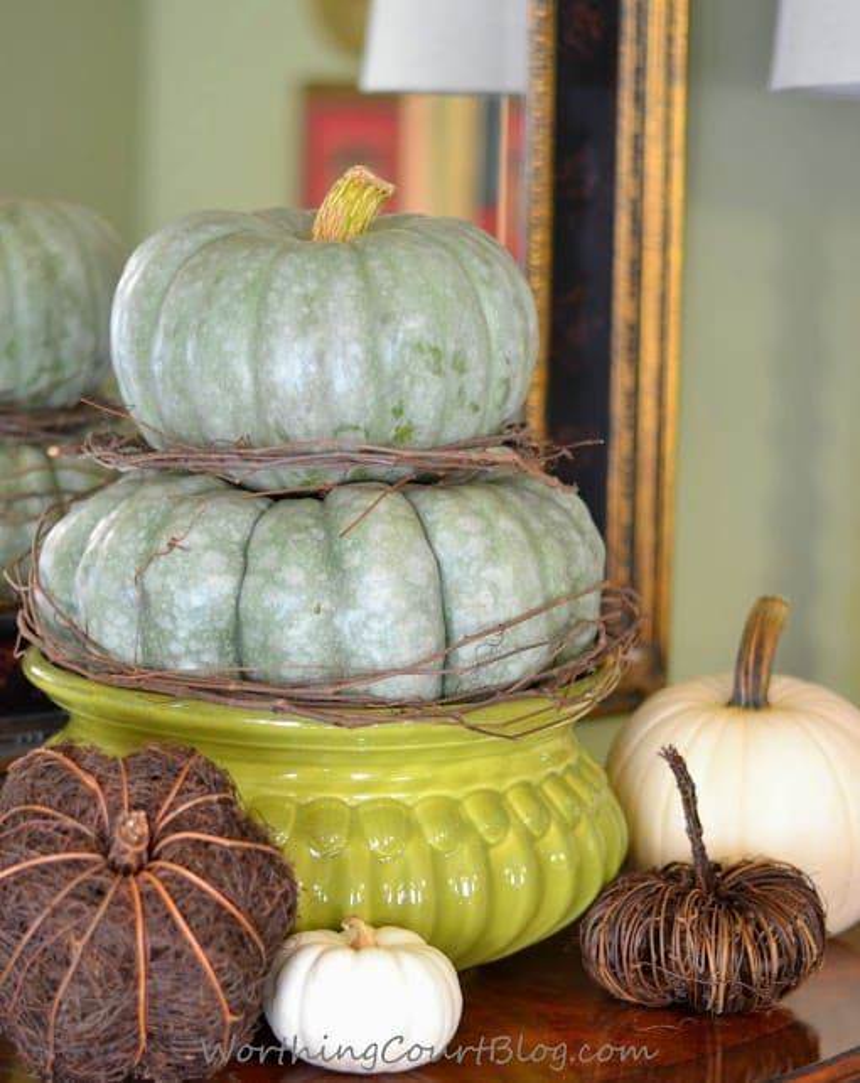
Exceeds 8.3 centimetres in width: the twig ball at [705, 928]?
Yes.
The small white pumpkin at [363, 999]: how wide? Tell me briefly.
The real width of the small white pumpkin at [363, 999] is roughly 10 centimetres.
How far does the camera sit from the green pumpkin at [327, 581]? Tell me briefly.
The distance between the lens and the green pumpkin at [327, 581] is 140 centimetres.
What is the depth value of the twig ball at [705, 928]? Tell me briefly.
Seen from the camera, the twig ball at [705, 928] lies at a depth of 142 centimetres.
